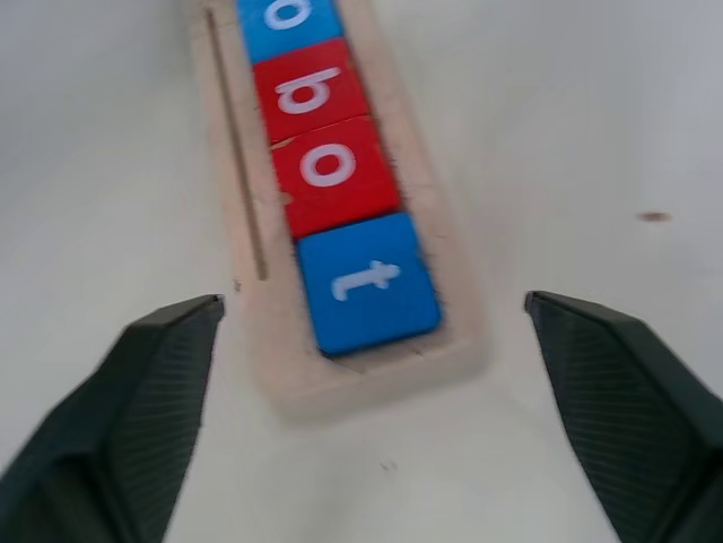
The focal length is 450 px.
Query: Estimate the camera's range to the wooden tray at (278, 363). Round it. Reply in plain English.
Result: The depth of the wooden tray at (278, 363) is 0.12 m.
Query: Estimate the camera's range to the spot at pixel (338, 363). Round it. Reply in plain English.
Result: The depth of the spot at pixel (338, 363) is 0.12 m.
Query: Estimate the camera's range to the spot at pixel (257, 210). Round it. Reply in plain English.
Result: The depth of the spot at pixel (257, 210) is 0.13 m.
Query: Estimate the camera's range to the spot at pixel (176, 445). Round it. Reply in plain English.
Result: The depth of the spot at pixel (176, 445) is 0.07 m.
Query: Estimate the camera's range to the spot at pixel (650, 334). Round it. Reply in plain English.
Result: The depth of the spot at pixel (650, 334) is 0.07 m.
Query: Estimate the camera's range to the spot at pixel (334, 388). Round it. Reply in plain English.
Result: The depth of the spot at pixel (334, 388) is 0.12 m.
